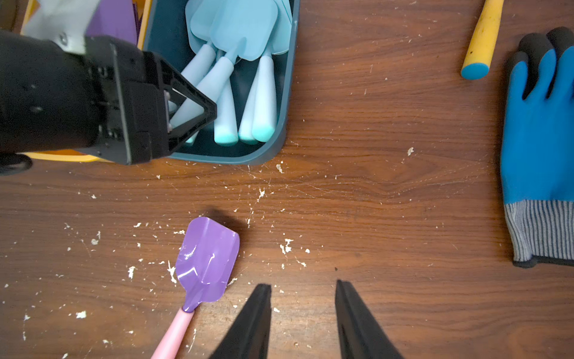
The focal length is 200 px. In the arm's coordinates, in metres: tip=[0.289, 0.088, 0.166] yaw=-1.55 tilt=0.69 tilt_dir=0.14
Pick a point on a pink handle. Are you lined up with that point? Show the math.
Pink handle: pixel (174, 336)
Spot straight below the gripper: (311, 255)
Gap right in the picture ≈ -0.156 m
Gap up in the picture ≈ -0.083 m
Picture right, in the arm's axes = (cos(yaw), sin(yaw)) = (cos(-1.55), sin(-1.55)) = (0.021, -1.000)
Picture up, in the arm's axes = (-sin(yaw), cos(yaw)) = (1.000, 0.021)
Move = gap right × picture right + gap up × picture up = -0.156 × (0.021, -1.000) + (-0.083) × (1.000, 0.021) = (-0.086, 0.154) m
New position = tip + move = (0.289, 0.088) + (-0.086, 0.154) = (0.203, 0.242) m
Distance to move = √((-0.086)² + 0.154²) = 0.176 m
Lined up (within 0.02 m)? 0.176 ≥ 0.02, so no
